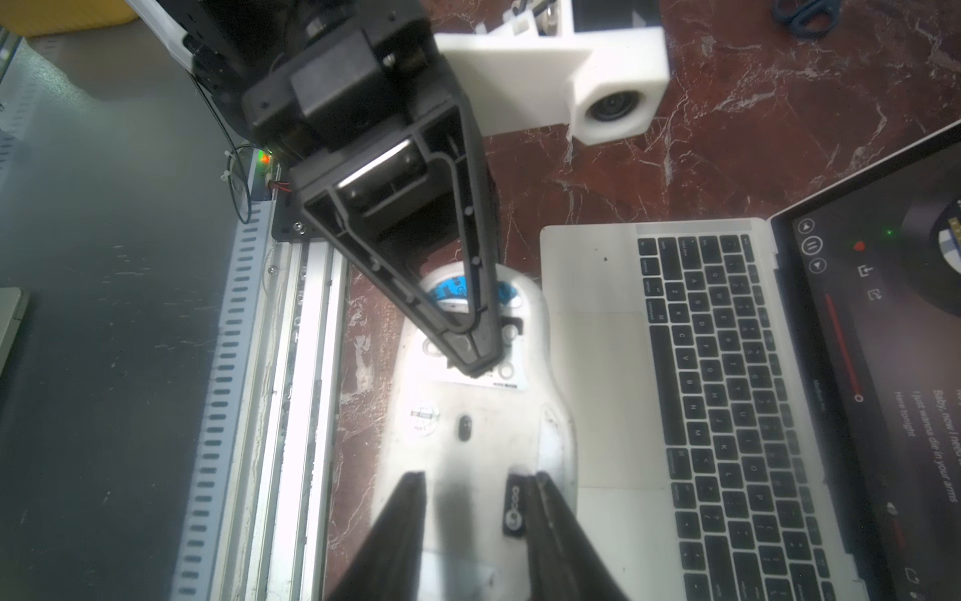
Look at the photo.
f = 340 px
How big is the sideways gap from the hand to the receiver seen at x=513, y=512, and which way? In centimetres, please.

right by 1.2 cm

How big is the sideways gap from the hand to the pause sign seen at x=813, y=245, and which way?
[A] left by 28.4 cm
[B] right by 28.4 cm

B

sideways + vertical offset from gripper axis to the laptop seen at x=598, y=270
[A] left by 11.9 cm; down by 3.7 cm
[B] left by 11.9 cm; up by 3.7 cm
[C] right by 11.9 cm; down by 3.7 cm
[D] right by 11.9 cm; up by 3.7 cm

C

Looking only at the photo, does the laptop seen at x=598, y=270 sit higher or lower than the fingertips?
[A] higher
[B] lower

A

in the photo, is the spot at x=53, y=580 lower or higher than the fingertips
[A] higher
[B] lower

B

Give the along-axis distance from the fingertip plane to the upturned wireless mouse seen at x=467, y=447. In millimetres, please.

13 mm

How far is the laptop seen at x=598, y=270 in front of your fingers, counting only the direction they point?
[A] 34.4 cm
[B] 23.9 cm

B

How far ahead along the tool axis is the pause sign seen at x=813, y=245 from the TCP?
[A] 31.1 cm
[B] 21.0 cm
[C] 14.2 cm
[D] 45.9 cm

B

